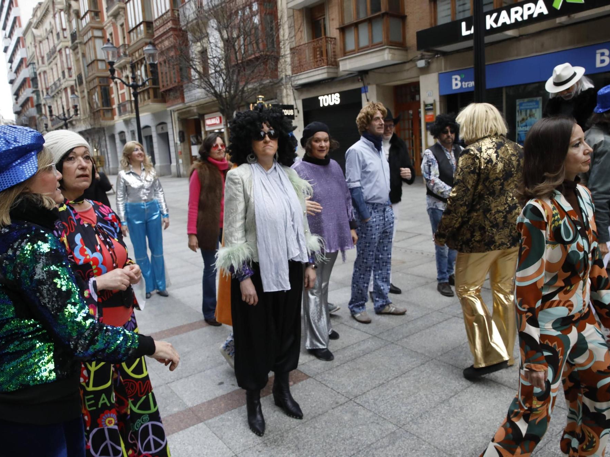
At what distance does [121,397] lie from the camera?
7.96 feet

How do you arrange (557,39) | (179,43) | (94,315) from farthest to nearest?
(179,43) → (557,39) → (94,315)

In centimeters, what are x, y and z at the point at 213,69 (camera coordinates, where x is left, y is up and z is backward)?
(270, 473, -1464)

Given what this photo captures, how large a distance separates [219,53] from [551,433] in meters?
14.0

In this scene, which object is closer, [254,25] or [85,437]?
[85,437]

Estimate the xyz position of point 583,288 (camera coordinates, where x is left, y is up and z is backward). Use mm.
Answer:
(-1205, -258, -2131)

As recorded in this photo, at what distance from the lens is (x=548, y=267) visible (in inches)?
81.4

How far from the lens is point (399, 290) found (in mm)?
5661

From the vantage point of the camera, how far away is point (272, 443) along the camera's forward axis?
2.95 meters

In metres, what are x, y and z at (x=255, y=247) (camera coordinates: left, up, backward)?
(0.30, -0.12, -3.04)

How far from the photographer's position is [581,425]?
2186 millimetres

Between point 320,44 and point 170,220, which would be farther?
point 320,44

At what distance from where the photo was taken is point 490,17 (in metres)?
12.7

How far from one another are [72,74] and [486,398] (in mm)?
55406

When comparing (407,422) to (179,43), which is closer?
(407,422)

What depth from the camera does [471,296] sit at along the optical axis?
3436 mm

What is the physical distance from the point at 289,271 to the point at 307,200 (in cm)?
89

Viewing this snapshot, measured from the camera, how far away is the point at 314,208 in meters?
3.85

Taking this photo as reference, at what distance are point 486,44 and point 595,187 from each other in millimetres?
12236

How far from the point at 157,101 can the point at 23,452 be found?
105ft

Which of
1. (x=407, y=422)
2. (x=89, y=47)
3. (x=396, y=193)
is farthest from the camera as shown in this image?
(x=89, y=47)

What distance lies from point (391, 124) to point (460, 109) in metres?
11.4

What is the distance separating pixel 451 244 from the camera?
11.3 feet
